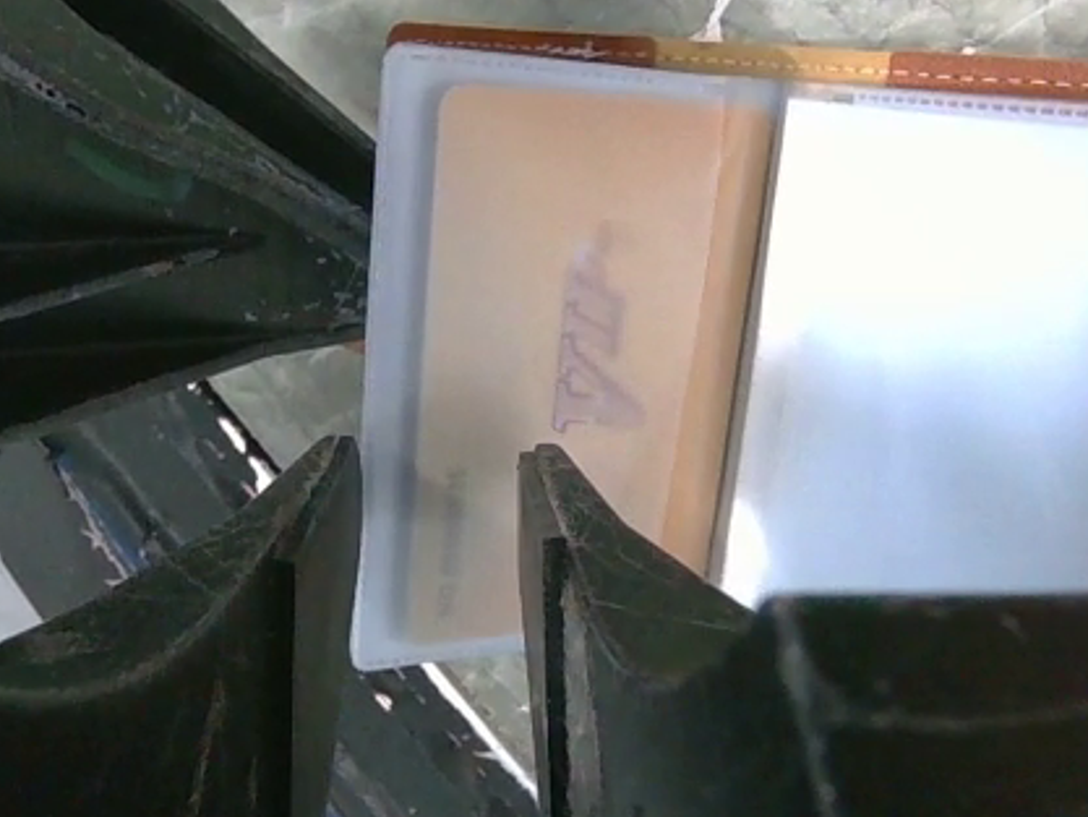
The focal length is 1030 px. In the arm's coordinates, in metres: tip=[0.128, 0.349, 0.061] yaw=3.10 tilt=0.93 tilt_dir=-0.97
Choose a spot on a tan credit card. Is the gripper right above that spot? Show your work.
Tan credit card: at (604, 319)
Going straight down, the gripper lands at: (459, 452)
Gap right in the picture ≈ 0.012 m
Gap up in the picture ≈ 0.019 m
Picture right, in the arm's axes = (cos(yaw), sin(yaw)) = (cos(3.10), sin(3.10)) = (-0.999, 0.042)
Picture up, in the arm's axes = (-sin(yaw), cos(yaw)) = (-0.042, -0.999)
Move = gap right × picture right + gap up × picture up = 0.012 × (-0.999, 0.042) + 0.019 × (-0.042, -0.999) = (-0.013, -0.018) m
New position = tip + move = (0.128, 0.349) + (-0.013, -0.018) = (0.115, 0.331) m
Distance to move = √((-0.013)² + (-0.018)²) = 0.022 m
Lined up (within 0.02 m)? 0.022 ≥ 0.02, so no
